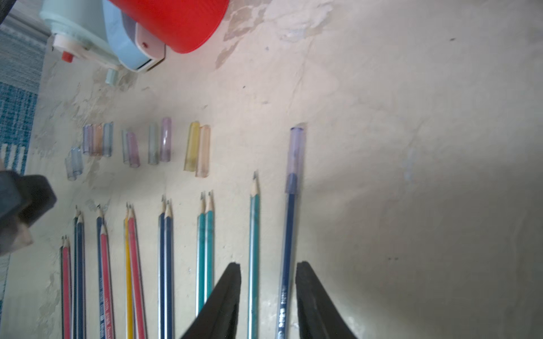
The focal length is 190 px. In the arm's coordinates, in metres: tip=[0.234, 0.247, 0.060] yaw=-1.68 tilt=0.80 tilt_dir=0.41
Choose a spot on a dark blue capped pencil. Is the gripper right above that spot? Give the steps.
Dark blue capped pencil: pixel (289, 235)
Spot straight below the gripper: (300, 257)
Error right in the picture ≈ -0.007 m
Error up in the picture ≈ 0.014 m
Picture right, in the arm's axes = (cos(yaw), sin(yaw)) = (cos(-1.68), sin(-1.68)) = (-0.109, -0.994)
Picture up, in the arm's axes = (-sin(yaw), cos(yaw)) = (0.994, -0.109)
Move = error right * picture right + error up * picture up = -0.007 * (-0.109, -0.994) + 0.014 * (0.994, -0.109) = (0.015, 0.005) m
Goal = tip + move = (0.234, 0.247) + (0.015, 0.005) = (0.249, 0.252) m
Length of the move = sqrt(0.015^2 + 0.005^2) = 0.016 m
Lined up (within 0.02 m)? 0.016 < 0.02, so yes
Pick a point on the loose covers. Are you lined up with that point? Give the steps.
Loose covers: pixel (204, 151)
Spot straight below the gripper: (300, 257)
Error right in the picture ≈ -0.096 m
Error up in the picture ≈ 0.085 m
Picture right, in the arm's axes = (cos(yaw), sin(yaw)) = (cos(-1.68), sin(-1.68)) = (-0.109, -0.994)
Picture up, in the arm's axes = (-sin(yaw), cos(yaw)) = (0.994, -0.109)
Move = error right * picture right + error up * picture up = -0.096 * (-0.109, -0.994) + 0.085 * (0.994, -0.109) = (0.095, 0.086) m
Goal = tip + move = (0.234, 0.247) + (0.095, 0.086) = (0.329, 0.333) m
Length of the move = sqrt(0.095^2 + 0.086^2) = 0.128 m
Lined up (within 0.02 m)? 0.128 >= 0.02, so no
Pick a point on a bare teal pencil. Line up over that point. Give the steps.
Bare teal pencil: pixel (254, 235)
Spot straight below the gripper: (300, 257)
Error right in the picture ≈ -0.036 m
Error up in the picture ≈ 0.013 m
Picture right, in the arm's axes = (cos(yaw), sin(yaw)) = (cos(-1.68), sin(-1.68)) = (-0.109, -0.994)
Picture up, in the arm's axes = (-sin(yaw), cos(yaw)) = (0.994, -0.109)
Move = error right * picture right + error up * picture up = -0.036 * (-0.109, -0.994) + 0.013 * (0.994, -0.109) = (0.017, 0.034) m
Goal = tip + move = (0.234, 0.247) + (0.017, 0.034) = (0.251, 0.281) m
Length of the move = sqrt(0.017^2 + 0.034^2) = 0.038 m
Lined up before moving (within 0.02 m)? 0.038 >= 0.02, so no
